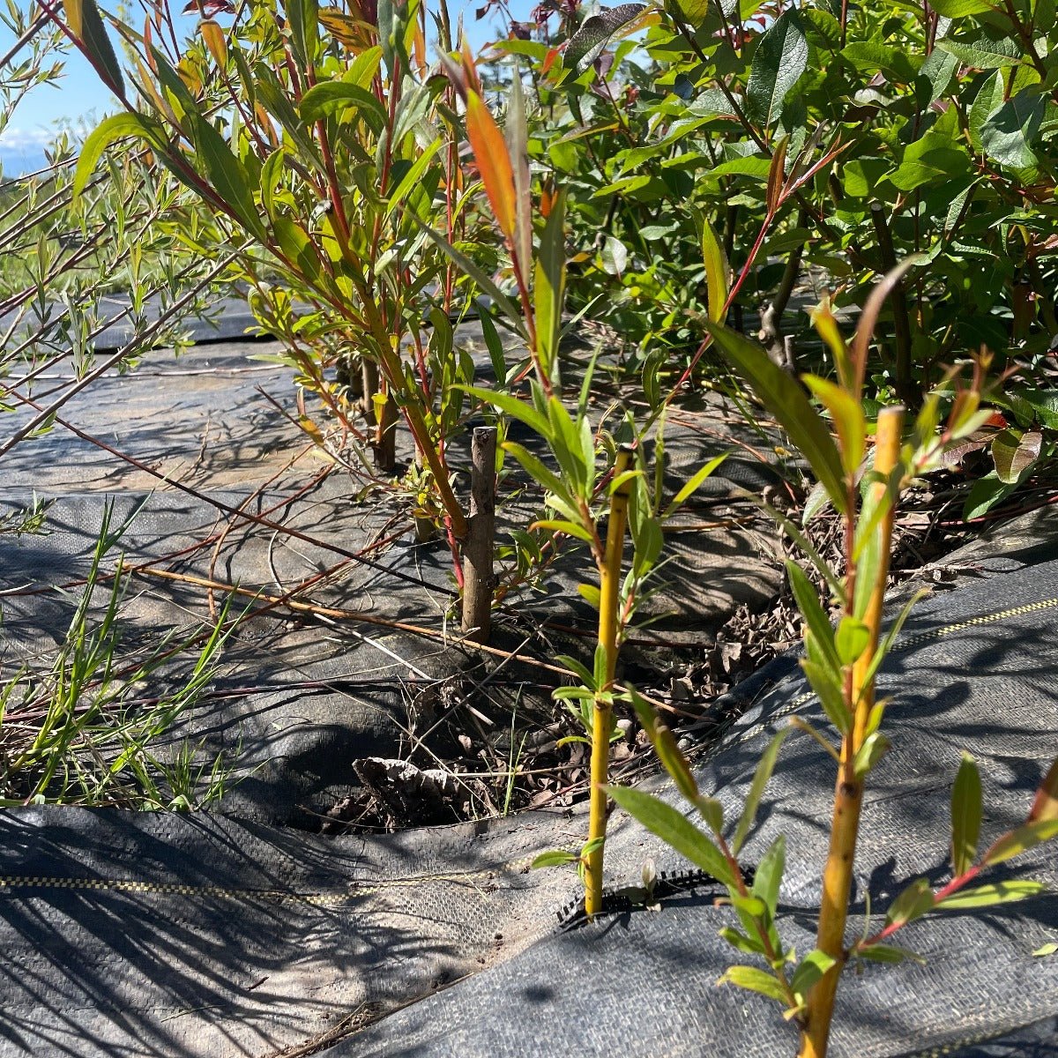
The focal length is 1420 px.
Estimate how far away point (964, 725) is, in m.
0.943
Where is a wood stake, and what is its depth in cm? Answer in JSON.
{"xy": [603, 704], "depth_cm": 73.7}
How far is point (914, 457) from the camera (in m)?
0.509
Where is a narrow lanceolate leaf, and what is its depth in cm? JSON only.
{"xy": [519, 171], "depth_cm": 56.0}
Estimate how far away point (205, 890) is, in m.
0.963
